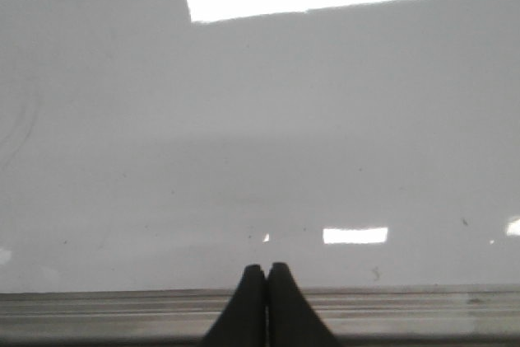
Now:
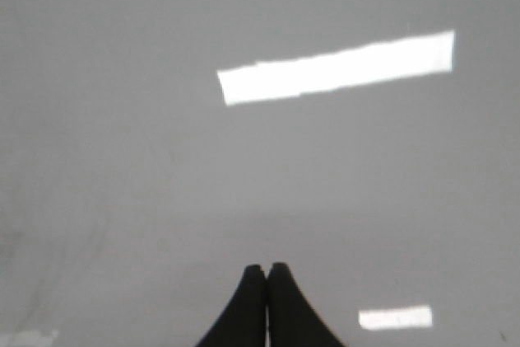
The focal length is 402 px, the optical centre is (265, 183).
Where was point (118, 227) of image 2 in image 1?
[42, 97]
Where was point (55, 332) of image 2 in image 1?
out of view
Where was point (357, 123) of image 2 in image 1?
out of view
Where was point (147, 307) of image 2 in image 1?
[83, 187]
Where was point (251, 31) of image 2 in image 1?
out of view
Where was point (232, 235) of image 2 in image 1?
[180, 109]
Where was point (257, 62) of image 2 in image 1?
out of view
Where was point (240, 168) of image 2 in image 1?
[189, 29]
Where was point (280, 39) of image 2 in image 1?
out of view
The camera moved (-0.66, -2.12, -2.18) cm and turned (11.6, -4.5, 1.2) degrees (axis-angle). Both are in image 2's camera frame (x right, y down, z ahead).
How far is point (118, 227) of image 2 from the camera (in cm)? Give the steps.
Same point in image 1: (42, 97)
Lens distortion: small
With the camera's turn undone = (42, 97) rotated by (-11.6, 4.5, -1.2) degrees = (85, 185)
Parallax in y = 185 - 227 = -42 px
Pixels from centre = 185 - 183 = 2 px
Depth = (focal length · move down - pixels from centre · move ahead) / parallax = (402 · (-2.12) - 2 · (-2.18)) / (-42) = (-852.24 - (-4.36)) / (-42) = -847.88 / (-42) = 20.2 cm
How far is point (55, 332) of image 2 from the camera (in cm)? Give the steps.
Same point in image 1: out of view, so can't triangulate
Estimated depth ≈ 20.0 cm
